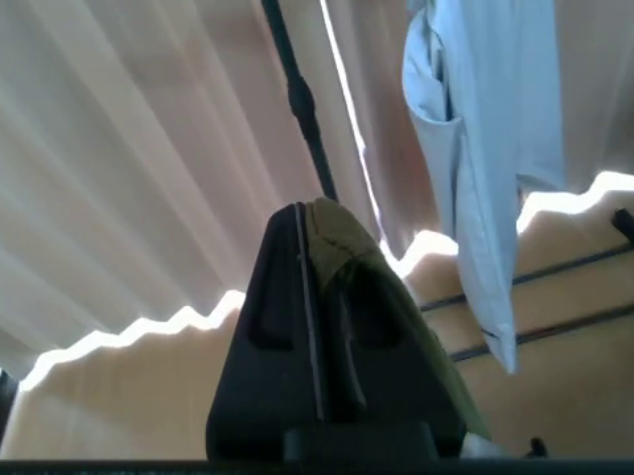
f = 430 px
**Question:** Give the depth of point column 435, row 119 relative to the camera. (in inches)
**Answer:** Point column 435, row 119 is at a depth of 24.6 inches.

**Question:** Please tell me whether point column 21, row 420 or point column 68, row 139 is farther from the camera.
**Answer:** For point column 21, row 420 versus point column 68, row 139, the deeper object is point column 21, row 420.

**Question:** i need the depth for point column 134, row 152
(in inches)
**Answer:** As far as I can tell, point column 134, row 152 is 33.7 inches from the camera.

